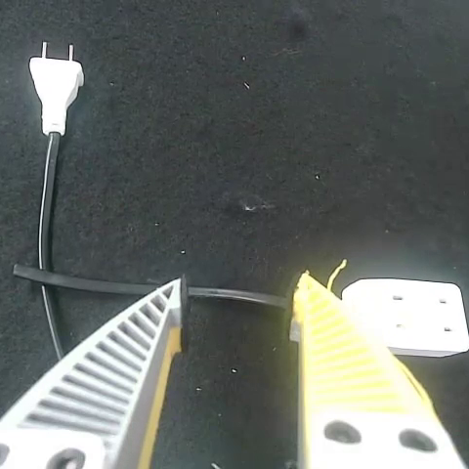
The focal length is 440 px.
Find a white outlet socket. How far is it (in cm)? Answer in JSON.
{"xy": [410, 317], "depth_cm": 18.3}
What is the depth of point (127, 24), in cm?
26.0
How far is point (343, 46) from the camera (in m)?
0.28
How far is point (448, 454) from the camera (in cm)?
7.2
